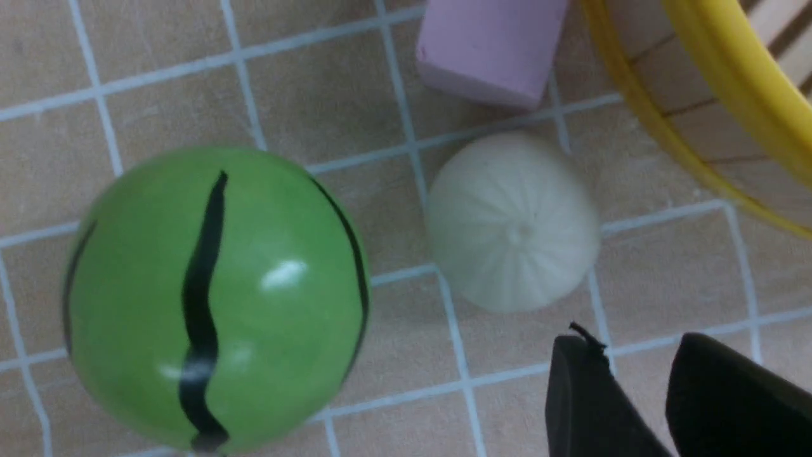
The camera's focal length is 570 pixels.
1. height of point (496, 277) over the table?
Approximately 35 mm.
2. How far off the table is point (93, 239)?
Approximately 67 mm.
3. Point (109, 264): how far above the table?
Approximately 71 mm.
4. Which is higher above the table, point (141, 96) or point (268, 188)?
Point (268, 188).
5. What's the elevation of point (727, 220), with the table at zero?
Approximately 0 mm.
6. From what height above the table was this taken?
Approximately 189 mm.
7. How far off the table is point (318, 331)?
Approximately 58 mm.
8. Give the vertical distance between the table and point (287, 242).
Approximately 62 mm.
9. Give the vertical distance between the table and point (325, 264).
Approximately 57 mm.
